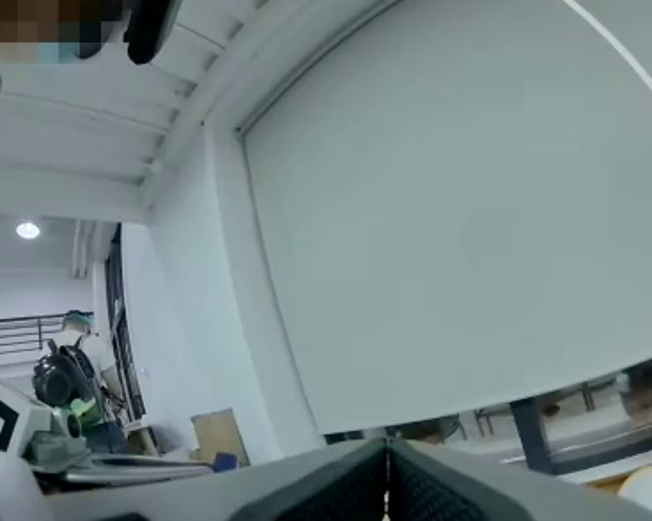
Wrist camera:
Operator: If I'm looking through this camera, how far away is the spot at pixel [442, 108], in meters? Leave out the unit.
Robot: 0.899
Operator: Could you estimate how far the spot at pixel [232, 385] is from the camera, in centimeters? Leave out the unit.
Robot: 124.4
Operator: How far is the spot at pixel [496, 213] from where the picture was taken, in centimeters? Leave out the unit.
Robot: 73.5
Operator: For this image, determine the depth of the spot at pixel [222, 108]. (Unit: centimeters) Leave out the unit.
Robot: 170.2
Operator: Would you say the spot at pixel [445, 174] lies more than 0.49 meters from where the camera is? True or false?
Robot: True
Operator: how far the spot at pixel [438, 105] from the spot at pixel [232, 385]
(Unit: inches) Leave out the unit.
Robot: 59.9
